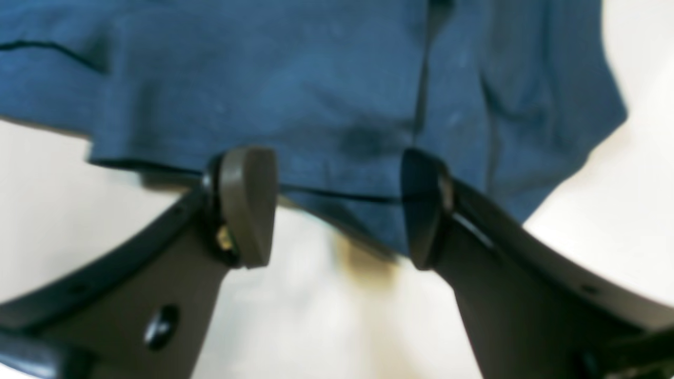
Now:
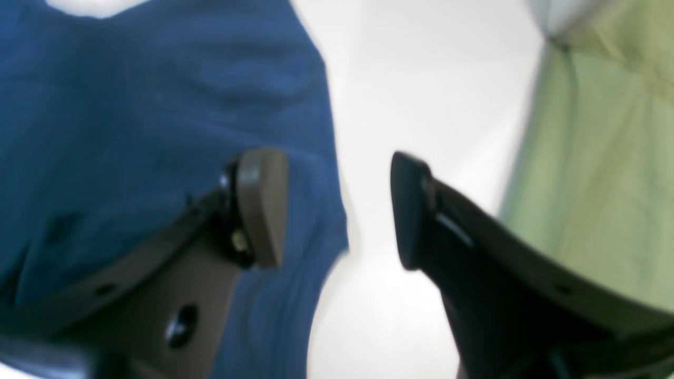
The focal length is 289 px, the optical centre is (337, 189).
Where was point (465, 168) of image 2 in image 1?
out of view
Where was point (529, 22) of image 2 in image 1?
out of view
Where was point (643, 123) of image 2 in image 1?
out of view
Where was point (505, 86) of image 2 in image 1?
out of view
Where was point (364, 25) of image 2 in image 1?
out of view
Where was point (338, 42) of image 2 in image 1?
out of view
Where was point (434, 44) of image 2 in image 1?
out of view
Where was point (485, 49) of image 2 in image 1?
out of view
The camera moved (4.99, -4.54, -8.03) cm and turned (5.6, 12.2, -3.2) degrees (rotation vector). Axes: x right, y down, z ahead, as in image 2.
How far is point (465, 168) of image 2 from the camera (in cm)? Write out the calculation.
In image 1: out of view, so can't triangulate
Estimated depth ≈ 24.5 cm
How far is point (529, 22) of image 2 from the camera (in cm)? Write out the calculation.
In image 1: out of view, so can't triangulate
Estimated depth ≈ 26.3 cm
